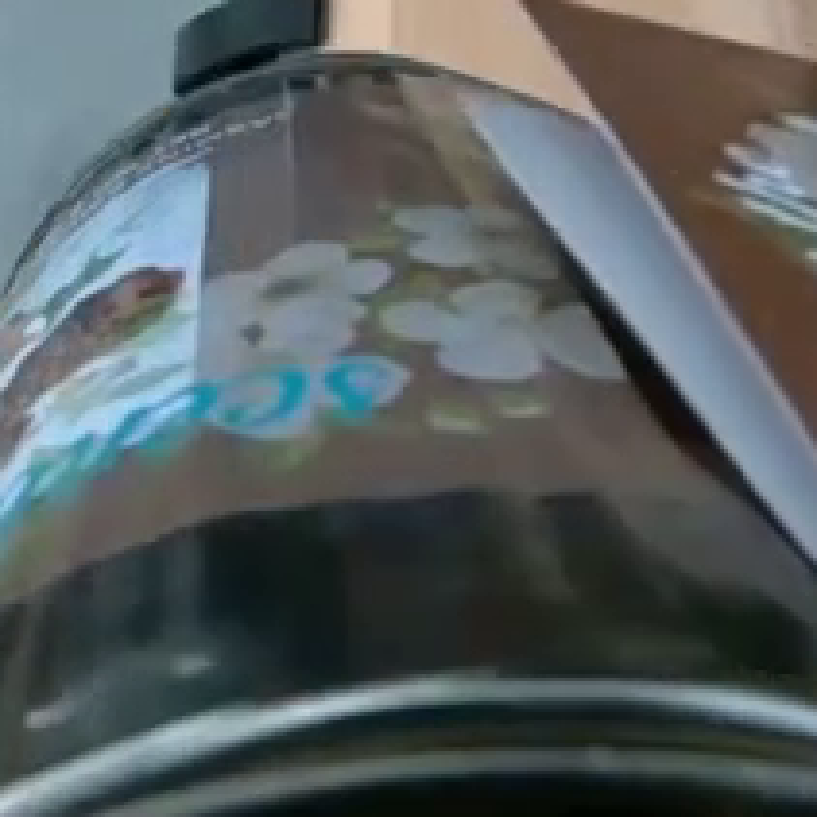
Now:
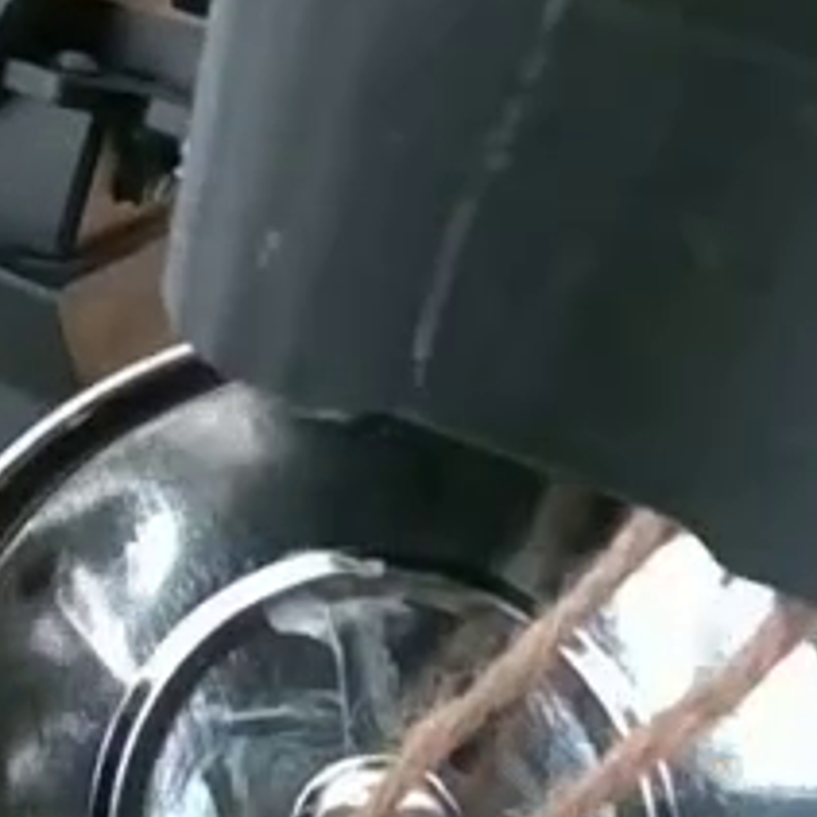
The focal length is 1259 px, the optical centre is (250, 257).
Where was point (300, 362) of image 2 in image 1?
moved
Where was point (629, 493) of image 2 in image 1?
moved
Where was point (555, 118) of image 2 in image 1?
moved
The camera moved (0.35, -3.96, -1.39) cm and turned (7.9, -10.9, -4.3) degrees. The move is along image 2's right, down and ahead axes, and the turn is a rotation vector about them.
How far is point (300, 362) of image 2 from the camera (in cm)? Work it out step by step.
Match in image 1: it moved, so can't triangulate
Depth ~ 6.4 cm
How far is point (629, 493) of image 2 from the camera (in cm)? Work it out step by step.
Match in image 1: it moved, so can't triangulate
Depth ~ 6.3 cm
